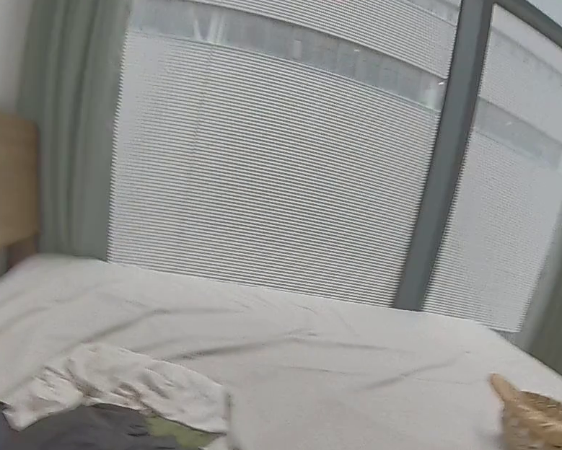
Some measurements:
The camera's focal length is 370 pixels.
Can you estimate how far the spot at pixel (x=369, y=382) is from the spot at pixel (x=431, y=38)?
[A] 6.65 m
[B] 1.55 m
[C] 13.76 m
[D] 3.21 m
[B] 1.55 m
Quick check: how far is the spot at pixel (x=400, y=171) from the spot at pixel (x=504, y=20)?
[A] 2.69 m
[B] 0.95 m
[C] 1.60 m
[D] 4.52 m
[B] 0.95 m
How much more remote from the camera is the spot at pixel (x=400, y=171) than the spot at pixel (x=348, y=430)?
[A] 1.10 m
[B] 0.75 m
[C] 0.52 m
[A] 1.10 m
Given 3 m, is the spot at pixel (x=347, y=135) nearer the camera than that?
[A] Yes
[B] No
[A] Yes
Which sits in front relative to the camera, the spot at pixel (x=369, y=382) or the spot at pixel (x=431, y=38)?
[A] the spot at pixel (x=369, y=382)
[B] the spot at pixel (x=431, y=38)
[A] the spot at pixel (x=369, y=382)
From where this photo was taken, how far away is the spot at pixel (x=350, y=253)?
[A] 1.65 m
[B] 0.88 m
[A] 1.65 m
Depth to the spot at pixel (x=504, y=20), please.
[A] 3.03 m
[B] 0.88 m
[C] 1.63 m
[C] 1.63 m
